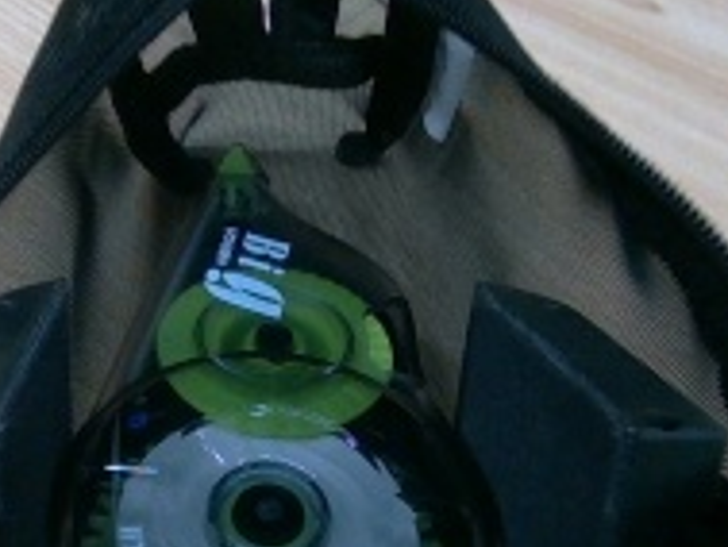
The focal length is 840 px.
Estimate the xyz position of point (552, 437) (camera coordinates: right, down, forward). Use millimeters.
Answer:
(17, 15, 83)

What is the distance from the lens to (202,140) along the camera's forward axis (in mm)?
180

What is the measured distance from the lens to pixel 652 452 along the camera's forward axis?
7.3cm

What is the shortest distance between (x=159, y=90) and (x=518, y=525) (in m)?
0.116

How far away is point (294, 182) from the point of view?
18.1cm

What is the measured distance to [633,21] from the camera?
0.751ft

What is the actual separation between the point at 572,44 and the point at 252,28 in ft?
0.310

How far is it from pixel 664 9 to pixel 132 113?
13.9 cm

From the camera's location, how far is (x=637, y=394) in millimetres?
78

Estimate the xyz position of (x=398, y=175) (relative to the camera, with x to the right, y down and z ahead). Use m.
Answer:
(0.006, -0.021, 0.185)

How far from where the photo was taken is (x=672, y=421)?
2.95 inches

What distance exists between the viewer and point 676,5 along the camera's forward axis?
23.2cm

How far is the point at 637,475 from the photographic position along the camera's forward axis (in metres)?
0.073

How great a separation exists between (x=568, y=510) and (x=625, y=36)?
0.172 meters
